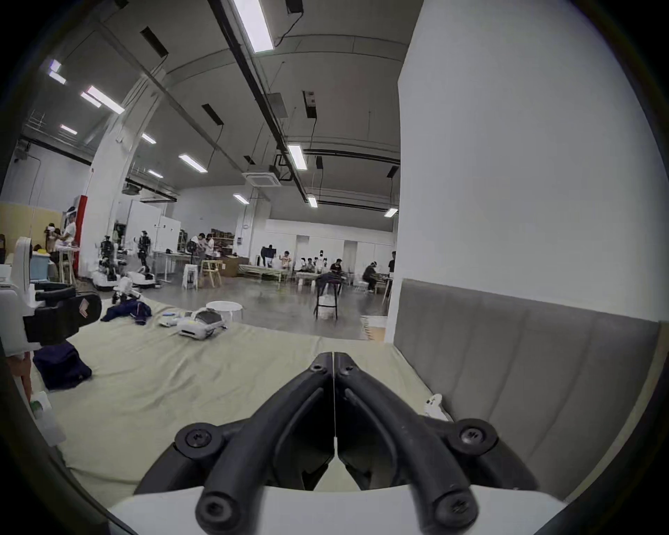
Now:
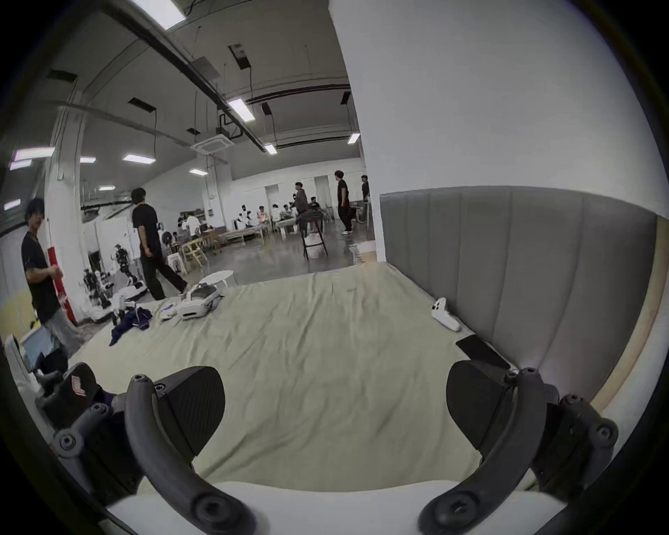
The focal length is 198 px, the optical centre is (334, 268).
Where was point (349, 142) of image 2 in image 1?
[386, 215]
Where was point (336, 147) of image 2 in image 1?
[372, 217]
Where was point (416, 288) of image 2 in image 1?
[416, 379]
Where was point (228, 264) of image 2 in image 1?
[239, 296]
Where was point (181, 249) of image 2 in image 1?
[200, 263]
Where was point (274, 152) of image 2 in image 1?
[315, 205]
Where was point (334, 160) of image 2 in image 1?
[368, 229]
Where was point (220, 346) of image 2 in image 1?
[208, 375]
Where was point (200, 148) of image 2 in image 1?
[250, 178]
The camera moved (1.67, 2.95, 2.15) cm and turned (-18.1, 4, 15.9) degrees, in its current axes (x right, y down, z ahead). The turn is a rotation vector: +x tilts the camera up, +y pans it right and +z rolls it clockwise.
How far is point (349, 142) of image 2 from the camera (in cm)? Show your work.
Same point in image 1: (386, 215)
Lens distortion: too large to triangulate
Depth: about 702.7 cm
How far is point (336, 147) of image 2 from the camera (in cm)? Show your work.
Same point in image 1: (372, 217)
Lens distortion: too large to triangulate
Depth: about 711.1 cm
